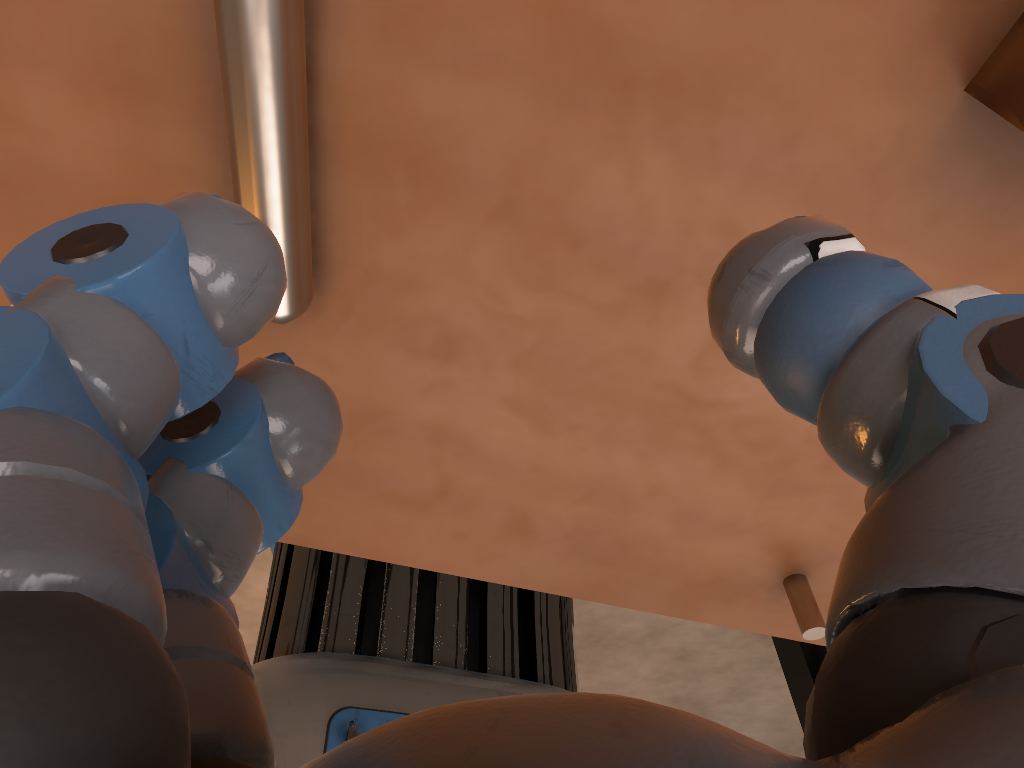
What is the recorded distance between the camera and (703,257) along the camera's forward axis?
24.6 cm

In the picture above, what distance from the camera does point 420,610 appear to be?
2.007 ft

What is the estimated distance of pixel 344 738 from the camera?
45.1 centimetres

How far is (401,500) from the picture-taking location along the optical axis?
0.322 meters

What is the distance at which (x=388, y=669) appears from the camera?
20.19 inches

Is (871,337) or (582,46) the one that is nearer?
(871,337)

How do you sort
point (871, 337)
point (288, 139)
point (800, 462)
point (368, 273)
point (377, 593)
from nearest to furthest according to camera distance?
point (871, 337) < point (288, 139) < point (368, 273) < point (800, 462) < point (377, 593)

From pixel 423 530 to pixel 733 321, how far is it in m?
0.257

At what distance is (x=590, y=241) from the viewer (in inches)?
9.46

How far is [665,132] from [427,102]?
0.070 meters

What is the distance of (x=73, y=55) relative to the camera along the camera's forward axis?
0.646ft

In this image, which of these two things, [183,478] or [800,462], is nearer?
[183,478]

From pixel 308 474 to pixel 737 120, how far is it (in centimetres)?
16.8

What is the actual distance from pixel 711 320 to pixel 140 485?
0.079 m

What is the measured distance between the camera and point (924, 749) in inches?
1.71

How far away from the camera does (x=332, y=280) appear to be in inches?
9.70

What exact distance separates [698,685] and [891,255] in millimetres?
2187

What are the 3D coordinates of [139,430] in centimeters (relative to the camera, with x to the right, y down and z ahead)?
(-4.2, 0.5, 8.3)

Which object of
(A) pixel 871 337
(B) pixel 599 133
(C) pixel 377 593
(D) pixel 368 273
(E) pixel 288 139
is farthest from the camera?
(C) pixel 377 593

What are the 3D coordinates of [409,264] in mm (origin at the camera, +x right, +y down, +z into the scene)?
(-34, -40, 243)

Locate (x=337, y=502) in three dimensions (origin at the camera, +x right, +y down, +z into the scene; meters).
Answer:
(-0.077, 0.052, 0.321)

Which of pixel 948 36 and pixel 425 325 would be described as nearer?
pixel 948 36

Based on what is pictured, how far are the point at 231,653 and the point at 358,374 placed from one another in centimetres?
19.2
